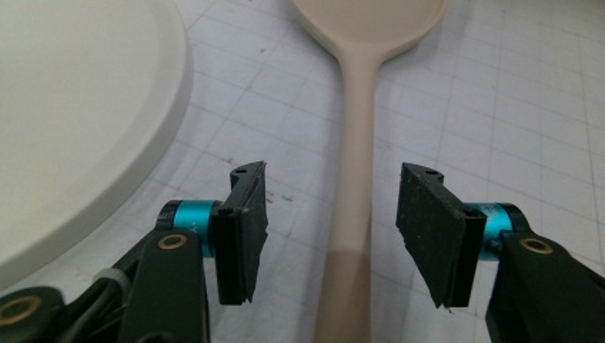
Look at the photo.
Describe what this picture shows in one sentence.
A beige spoon-like utensil lies on a white surface marked with grid lines, between the open black jaws of a gripper, with part of a round white object at the left.
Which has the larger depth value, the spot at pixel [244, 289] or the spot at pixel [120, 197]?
spot at pixel [120, 197]
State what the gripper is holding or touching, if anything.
The gripper isn't holding anything; its jaws are open on either side of a beige utensil.
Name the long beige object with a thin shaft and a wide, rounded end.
A spoon or similar kitchen utensil
